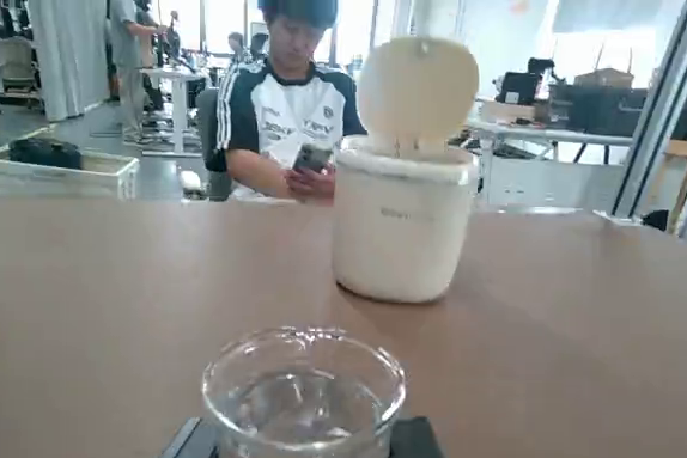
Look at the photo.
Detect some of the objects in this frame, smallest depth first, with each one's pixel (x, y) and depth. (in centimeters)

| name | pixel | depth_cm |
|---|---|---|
| white trash bin | [403, 202] | 39.5 |
| gray office chair | [219, 183] | 137.7 |
| black bag | [42, 152] | 159.0 |
| cardboard box | [491, 111] | 244.9 |
| cardboard box | [602, 77] | 251.3 |
| white desk | [561, 183] | 251.7 |
| white desk | [178, 77] | 440.9 |

